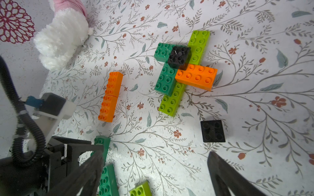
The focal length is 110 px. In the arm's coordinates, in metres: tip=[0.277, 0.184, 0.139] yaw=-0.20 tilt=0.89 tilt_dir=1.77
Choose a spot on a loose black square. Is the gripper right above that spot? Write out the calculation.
Loose black square: pixel (213, 130)
Where the gripper would land: (185, 146)
Offset right in the picture ≈ 0.049 m
Offset up in the picture ≈ 0.025 m
Picture right, in the arm's axes = (cos(yaw), sin(yaw)) = (cos(-0.20), sin(-0.20)) = (0.980, -0.199)
Picture up, in the arm's axes = (-sin(yaw), cos(yaw)) = (0.199, 0.980)
Move = offset right × picture right + offset up × picture up = 0.049 × (0.980, -0.199) + 0.025 × (0.199, 0.980) = (0.053, 0.015) m
New position = tip + move = (0.277, 0.184) + (0.053, 0.015) = (0.330, 0.199) m
Length of the move = √(0.053² + 0.015²) = 0.055 m
Lined up (within 0.02 m)? 0.055 ≥ 0.02, so no
